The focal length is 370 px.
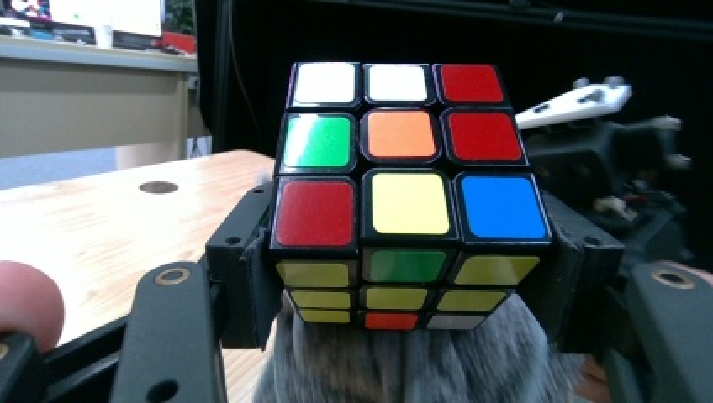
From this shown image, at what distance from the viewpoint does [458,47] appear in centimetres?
114.3

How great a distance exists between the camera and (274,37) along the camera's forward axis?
4.703 feet

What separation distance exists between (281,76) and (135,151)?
789mm

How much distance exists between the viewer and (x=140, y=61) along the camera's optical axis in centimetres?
152.3

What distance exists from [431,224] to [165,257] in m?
0.340

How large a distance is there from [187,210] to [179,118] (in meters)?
1.558

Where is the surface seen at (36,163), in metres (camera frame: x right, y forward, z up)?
(-1.179, 1.334, 0.139)

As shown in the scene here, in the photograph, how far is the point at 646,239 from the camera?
0.479 ft

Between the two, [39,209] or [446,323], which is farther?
[39,209]

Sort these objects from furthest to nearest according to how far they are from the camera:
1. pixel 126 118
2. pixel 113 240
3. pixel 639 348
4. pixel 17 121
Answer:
pixel 126 118 → pixel 17 121 → pixel 113 240 → pixel 639 348

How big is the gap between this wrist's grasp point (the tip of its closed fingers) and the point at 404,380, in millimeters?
56

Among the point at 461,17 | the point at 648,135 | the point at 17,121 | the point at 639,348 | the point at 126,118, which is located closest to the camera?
the point at 639,348

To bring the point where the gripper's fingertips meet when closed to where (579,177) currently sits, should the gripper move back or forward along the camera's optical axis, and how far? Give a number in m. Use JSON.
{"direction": "forward", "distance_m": 0.052}

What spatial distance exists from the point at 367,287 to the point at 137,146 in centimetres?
188.4

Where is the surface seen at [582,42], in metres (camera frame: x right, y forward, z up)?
(0.625, 0.999, 0.439)

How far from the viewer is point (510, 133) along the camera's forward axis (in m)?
0.086

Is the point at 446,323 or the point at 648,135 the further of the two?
the point at 648,135

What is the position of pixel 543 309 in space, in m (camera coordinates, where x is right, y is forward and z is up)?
(0.042, 0.080, -0.024)

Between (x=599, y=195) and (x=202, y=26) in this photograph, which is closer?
(x=599, y=195)

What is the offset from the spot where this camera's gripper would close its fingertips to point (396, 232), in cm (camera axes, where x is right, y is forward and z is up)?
(-0.2, -3.9, 0.1)

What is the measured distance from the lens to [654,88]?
0.956 m

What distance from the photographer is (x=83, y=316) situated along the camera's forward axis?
263 mm

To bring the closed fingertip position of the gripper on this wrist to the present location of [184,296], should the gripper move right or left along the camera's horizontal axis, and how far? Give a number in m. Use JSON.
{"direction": "left", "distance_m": 0.040}

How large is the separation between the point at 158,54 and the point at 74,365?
6.056 feet

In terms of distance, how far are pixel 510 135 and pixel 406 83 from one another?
0.097ft

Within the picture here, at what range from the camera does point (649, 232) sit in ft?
0.487

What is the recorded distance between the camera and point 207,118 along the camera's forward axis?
61.53 inches
